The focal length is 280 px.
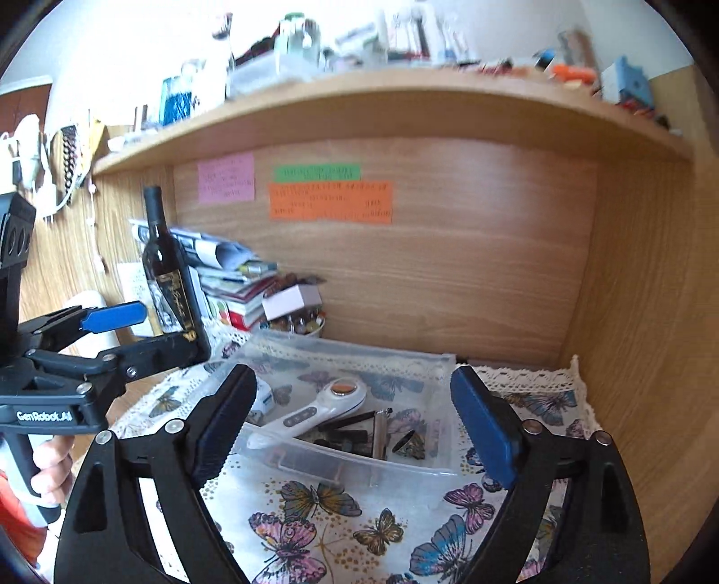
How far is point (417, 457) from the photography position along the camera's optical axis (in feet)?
0.832

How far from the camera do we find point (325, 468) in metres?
0.207

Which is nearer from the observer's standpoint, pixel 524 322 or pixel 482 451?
pixel 482 451

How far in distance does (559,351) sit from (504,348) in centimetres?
10.7

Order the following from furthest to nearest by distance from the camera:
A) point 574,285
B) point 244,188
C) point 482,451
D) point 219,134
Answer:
point 244,188
point 574,285
point 219,134
point 482,451

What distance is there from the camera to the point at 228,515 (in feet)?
0.593

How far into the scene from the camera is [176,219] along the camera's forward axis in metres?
0.512

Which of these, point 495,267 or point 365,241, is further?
point 365,241

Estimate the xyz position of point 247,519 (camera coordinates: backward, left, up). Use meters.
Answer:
(-0.181, 0.097, -0.204)

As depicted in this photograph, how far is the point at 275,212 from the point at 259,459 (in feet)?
1.232

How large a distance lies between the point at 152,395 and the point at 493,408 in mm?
434

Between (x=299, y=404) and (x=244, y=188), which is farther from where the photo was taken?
(x=244, y=188)

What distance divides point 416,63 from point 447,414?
1.188ft

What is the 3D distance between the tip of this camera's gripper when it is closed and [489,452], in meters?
0.073

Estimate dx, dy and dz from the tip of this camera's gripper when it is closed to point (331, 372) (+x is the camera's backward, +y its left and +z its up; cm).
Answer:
(-26.2, 3.1, -7.1)

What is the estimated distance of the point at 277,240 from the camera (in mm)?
465

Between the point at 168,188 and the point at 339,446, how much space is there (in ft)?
1.928

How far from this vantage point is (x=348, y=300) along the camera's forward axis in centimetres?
46.6

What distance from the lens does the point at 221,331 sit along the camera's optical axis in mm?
419

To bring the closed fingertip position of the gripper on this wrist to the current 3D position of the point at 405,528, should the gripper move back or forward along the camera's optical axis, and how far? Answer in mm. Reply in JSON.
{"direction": "forward", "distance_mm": 50}

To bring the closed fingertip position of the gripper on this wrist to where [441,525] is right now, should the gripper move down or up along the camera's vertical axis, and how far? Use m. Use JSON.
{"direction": "down", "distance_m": 0.169}

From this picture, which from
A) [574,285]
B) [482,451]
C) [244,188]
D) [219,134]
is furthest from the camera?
[244,188]

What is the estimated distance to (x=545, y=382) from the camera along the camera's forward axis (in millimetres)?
315

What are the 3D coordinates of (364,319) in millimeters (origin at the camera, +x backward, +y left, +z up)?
(-469, -20, -35)

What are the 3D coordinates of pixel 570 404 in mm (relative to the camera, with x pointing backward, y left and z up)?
(-273, -299, -145)

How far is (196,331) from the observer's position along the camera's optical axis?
39.0cm

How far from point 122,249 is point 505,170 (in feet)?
2.151
